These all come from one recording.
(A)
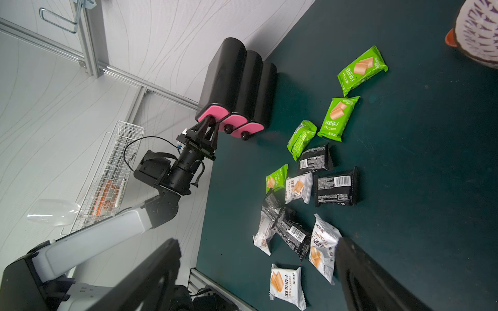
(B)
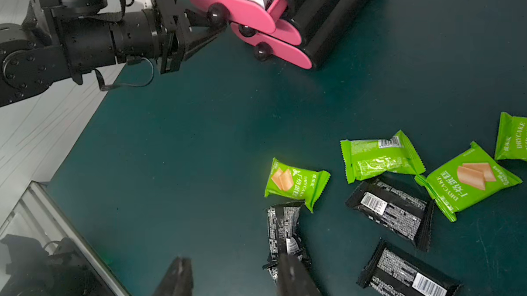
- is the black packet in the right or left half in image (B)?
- Right
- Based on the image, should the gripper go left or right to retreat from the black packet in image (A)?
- Left
